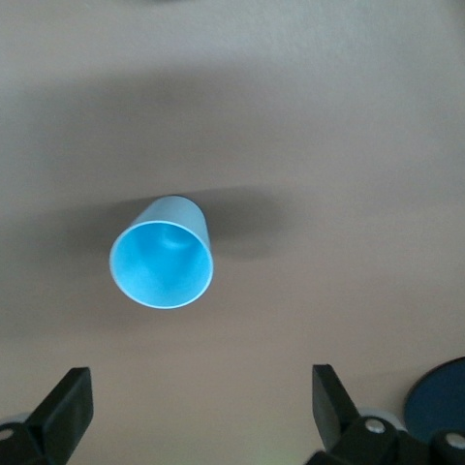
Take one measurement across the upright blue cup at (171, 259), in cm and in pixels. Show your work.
Actual size: about 7.6 cm
Opposite edges: (133, 222), (204, 292)
Apparent size = sqrt((204 - 133)^2 + (292 - 222)^2) = 100 px
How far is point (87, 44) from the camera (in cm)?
28.8
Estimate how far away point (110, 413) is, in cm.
46.6
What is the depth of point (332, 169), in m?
0.33
